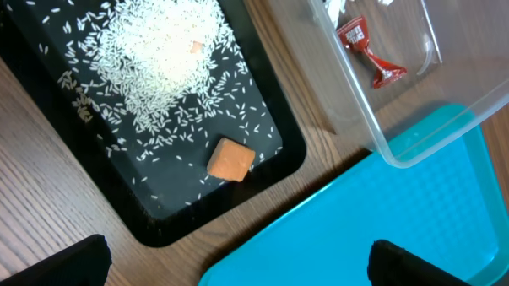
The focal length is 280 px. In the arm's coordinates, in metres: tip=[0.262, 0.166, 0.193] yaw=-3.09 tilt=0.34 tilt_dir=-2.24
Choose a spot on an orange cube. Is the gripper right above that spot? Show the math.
Orange cube: at (232, 159)
Spot straight below the gripper: (195, 147)
Offset right in the image ≈ 0.035 m
Offset up in the image ≈ -0.009 m
Image right, in the arm's axes = (cos(yaw), sin(yaw)) = (cos(-3.09), sin(-3.09)) = (-0.999, -0.052)
Image up, in the arm's axes = (-sin(yaw), cos(yaw)) = (0.052, -0.999)
Move = offset right × image right + offset up × image up = 0.035 × (-0.999, -0.052) + (-0.009) × (0.052, -0.999) = (-0.035, 0.007) m
Goal = tip + move = (0.262, 0.166) + (-0.035, 0.007) = (0.227, 0.173) m
Distance to move = √((-0.035)² + 0.007²) = 0.036 m
Lined up (within 0.02 m)? 0.036 ≥ 0.02, so no
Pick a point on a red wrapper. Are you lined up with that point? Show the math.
Red wrapper: at (354, 36)
Spot straight below the gripper: (195, 147)
Offset right in the image ≈ 0.160 m
Offset up in the image ≈ 0.114 m
Image right, in the arm's axes = (cos(yaw), sin(yaw)) = (cos(-3.09), sin(-3.09)) = (-0.999, -0.052)
Image up, in the arm's axes = (-sin(yaw), cos(yaw)) = (0.052, -0.999)
Move = offset right × image right + offset up × image up = 0.160 × (-0.999, -0.052) + 0.114 × (0.052, -0.999) = (-0.154, -0.122) m
Goal = tip + move = (0.262, 0.166) + (-0.154, -0.122) = (0.108, 0.044) m
Distance to move = √((-0.154)² + (-0.122)²) = 0.196 m
Lined up (within 0.02 m)? 0.196 ≥ 0.02, so no
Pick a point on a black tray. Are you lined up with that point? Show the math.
Black tray: at (160, 215)
Spot straight below the gripper: (195, 147)
Offset right in the image ≈ -0.038 m
Offset up in the image ≈ -0.073 m
Image right, in the arm's axes = (cos(yaw), sin(yaw)) = (cos(-3.09), sin(-3.09)) = (-0.999, -0.052)
Image up, in the arm's axes = (-sin(yaw), cos(yaw)) = (0.052, -0.999)
Move = offset right × image right + offset up × image up = -0.038 × (-0.999, -0.052) + (-0.073) × (0.052, -0.999) = (0.034, 0.075) m
Goal = tip + move = (0.262, 0.166) + (0.034, 0.075) = (0.296, 0.241) m
Distance to move = √(0.034² + 0.075²) = 0.082 m
Lined up (within 0.02 m)? 0.082 ≥ 0.02, so no
